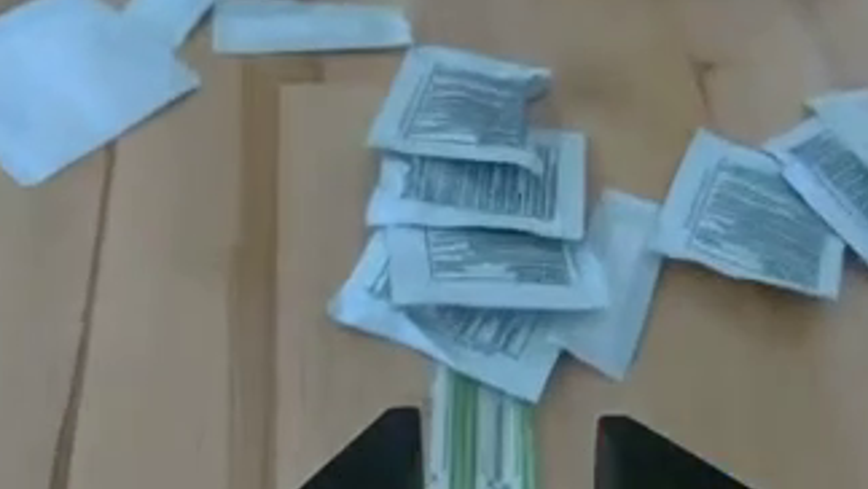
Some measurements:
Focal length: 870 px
How far does the small green-striped strip sit to either side of the jaws? Answer in meters. Use signs: + is right.

-0.001

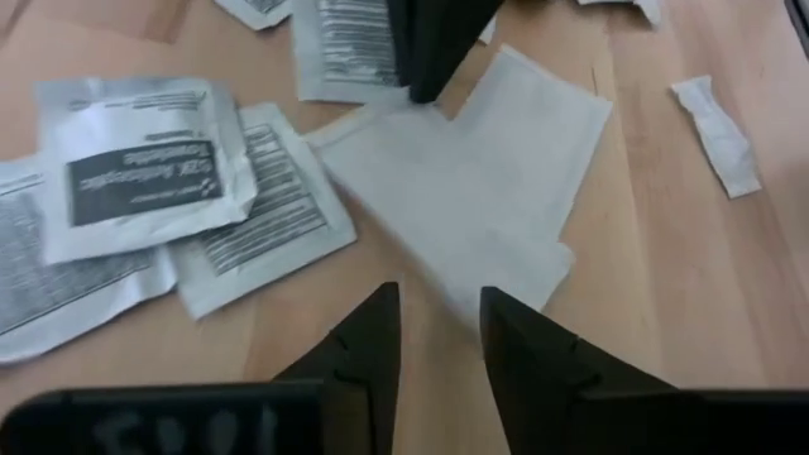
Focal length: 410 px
How far does the plain white packet sit to either side of the jaws? Answer in meters. Count right as positive.

0.015

